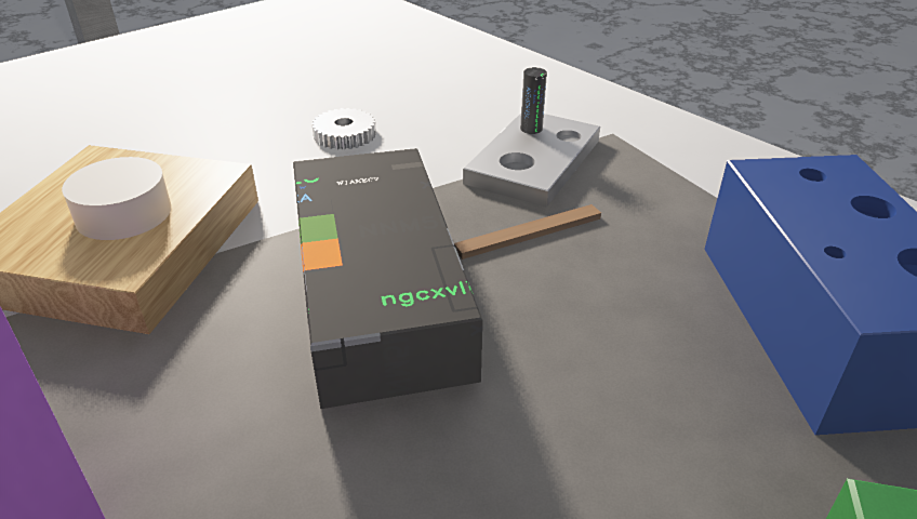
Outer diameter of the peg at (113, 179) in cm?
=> 4.3
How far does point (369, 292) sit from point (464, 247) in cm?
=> 8.6
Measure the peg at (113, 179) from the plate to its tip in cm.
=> 1.8
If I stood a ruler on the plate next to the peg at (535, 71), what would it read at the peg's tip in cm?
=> 3.6
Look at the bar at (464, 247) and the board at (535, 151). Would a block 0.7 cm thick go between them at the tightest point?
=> yes
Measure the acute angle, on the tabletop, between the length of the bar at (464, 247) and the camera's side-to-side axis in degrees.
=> 26
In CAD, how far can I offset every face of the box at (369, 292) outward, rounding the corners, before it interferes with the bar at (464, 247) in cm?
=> 0.9
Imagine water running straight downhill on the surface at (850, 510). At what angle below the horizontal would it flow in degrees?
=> 88
